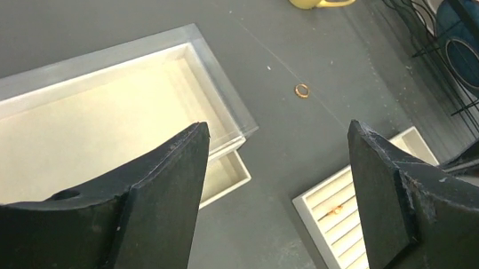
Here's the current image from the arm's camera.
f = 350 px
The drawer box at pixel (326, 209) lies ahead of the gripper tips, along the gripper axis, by 7.9 centimeters.
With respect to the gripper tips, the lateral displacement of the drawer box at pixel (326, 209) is 6.3 centimeters to the right.
